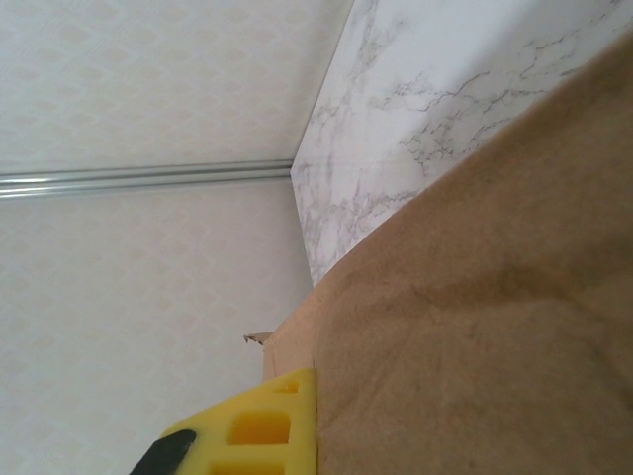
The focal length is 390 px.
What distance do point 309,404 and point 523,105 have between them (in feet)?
0.751

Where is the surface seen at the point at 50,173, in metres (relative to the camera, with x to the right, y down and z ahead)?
(-0.466, -0.118, 0.677)

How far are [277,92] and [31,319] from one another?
1.776ft

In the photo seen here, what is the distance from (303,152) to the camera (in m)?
0.683

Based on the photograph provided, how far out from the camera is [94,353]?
25.12 inches

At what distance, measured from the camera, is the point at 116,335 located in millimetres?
656

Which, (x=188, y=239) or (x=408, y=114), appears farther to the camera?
(x=188, y=239)

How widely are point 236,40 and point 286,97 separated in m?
0.148

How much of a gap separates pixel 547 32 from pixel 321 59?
383 mm

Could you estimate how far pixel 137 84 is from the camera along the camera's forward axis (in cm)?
52.1

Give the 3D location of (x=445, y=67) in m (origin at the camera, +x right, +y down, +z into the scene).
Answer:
(0.098, -0.131, 0.293)

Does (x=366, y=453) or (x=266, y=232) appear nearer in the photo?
(x=366, y=453)

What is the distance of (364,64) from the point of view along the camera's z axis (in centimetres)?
42.1

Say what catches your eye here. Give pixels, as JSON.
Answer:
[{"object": "raised cardboard panel", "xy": [476, 337]}]

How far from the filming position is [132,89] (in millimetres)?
527

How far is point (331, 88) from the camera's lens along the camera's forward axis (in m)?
0.520

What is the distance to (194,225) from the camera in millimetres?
754

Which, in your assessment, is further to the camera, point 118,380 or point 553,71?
point 118,380
